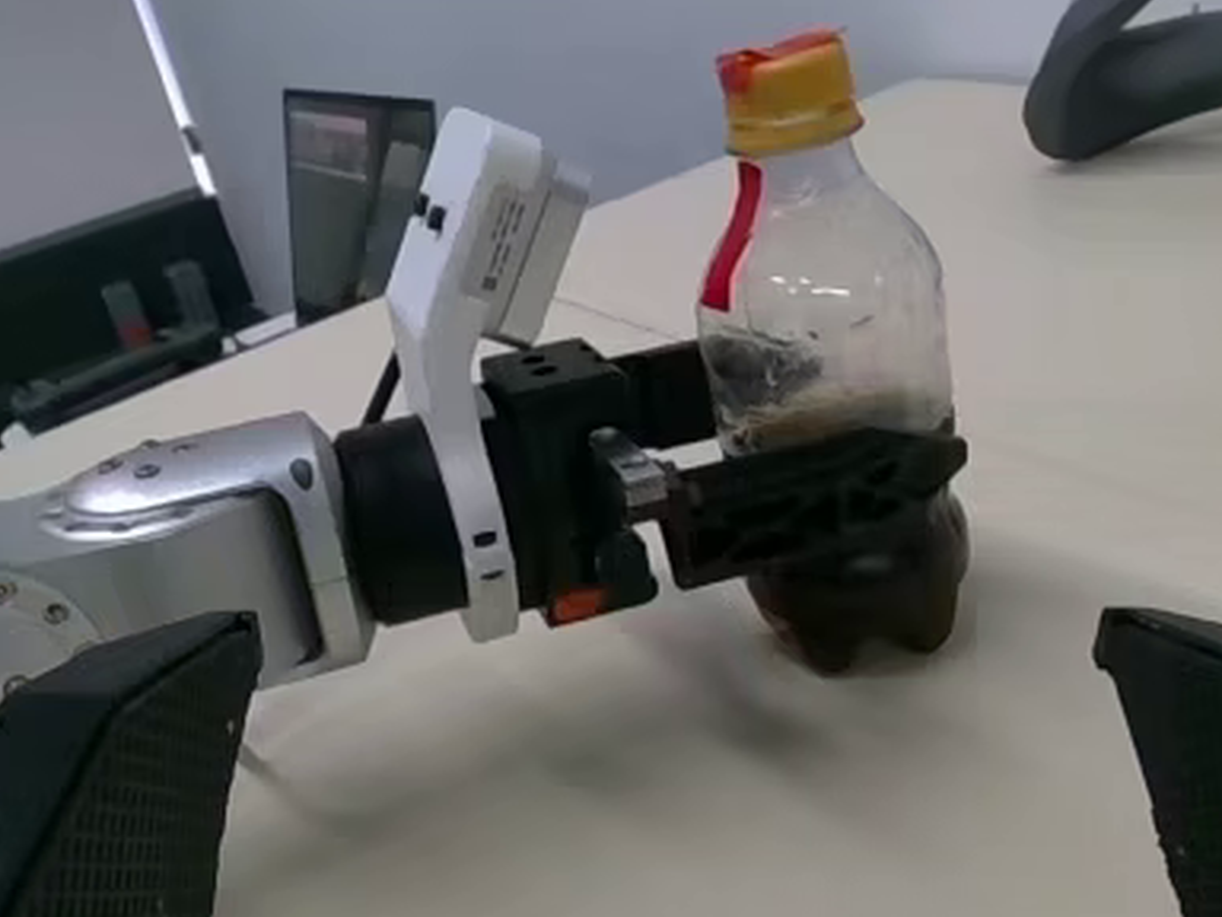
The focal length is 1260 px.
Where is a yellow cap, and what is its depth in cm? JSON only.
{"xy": [784, 87], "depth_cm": 27.8}
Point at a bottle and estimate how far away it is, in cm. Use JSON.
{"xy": [819, 316], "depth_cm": 28.9}
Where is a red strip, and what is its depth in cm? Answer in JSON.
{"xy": [736, 243], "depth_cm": 29.7}
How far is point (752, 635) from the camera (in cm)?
36.0
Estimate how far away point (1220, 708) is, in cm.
8.6
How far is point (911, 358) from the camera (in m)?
0.30
